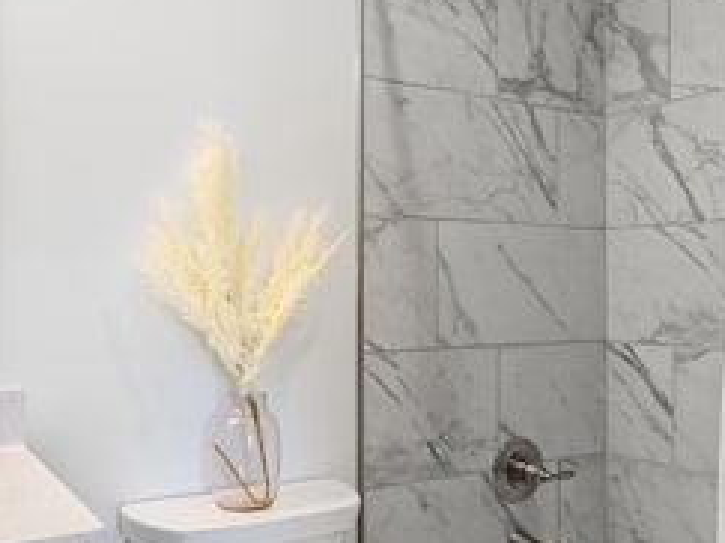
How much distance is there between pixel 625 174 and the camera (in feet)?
7.47

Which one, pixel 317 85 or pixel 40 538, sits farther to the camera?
pixel 317 85

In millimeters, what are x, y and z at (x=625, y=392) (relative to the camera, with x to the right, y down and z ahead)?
(712, 331, 2272)

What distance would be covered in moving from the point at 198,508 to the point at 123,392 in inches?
10.6

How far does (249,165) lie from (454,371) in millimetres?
734

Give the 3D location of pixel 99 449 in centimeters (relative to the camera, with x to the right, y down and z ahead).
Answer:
(-52, 35, 153)

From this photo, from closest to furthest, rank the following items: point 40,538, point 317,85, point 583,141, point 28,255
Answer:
1. point 40,538
2. point 28,255
3. point 317,85
4. point 583,141

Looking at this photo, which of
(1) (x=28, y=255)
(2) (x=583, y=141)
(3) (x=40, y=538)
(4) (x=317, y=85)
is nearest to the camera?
(3) (x=40, y=538)

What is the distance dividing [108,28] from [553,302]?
134 cm

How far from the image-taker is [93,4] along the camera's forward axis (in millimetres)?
1532

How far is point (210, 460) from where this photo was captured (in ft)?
5.24

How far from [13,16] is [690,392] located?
180cm

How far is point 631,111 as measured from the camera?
2256mm

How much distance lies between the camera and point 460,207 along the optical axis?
2.04 metres

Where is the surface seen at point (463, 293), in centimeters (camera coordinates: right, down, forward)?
(25, 5, 204)

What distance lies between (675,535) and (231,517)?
4.11 ft

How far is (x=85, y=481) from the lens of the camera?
1.52 meters

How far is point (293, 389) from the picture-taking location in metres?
1.78

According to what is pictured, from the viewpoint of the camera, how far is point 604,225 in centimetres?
233

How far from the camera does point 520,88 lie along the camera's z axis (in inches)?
84.9

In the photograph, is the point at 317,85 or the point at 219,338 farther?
the point at 317,85

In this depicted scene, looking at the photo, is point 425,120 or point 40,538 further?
point 425,120

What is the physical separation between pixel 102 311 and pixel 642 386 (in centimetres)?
146
